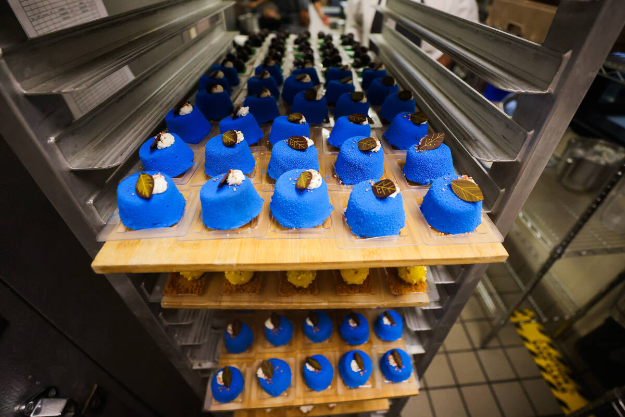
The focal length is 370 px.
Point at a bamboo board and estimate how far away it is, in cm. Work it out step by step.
Position in the image: (296, 300)
Edges: (162, 298), (427, 294)
Size in pixels = √((427 - 162)² + (298 - 294)²) = 265 px
Physical size ≈ 41.0 cm
Depth = focal length × physical size / size in pixels = 370 × 41.0 / 265 = 57.2 cm
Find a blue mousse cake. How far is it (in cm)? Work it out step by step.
Position in the image: (149, 201)
Edges: (117, 197), (184, 206)
Size in pixels = √((184 - 117)² + (206 - 197)²) = 68 px
Physical size ≈ 8.3 cm
Depth = focal length × physical size / size in pixels = 370 × 8.3 / 68 = 45.2 cm
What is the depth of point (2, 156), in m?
0.405
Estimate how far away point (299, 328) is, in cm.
73.7
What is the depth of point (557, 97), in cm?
39.9
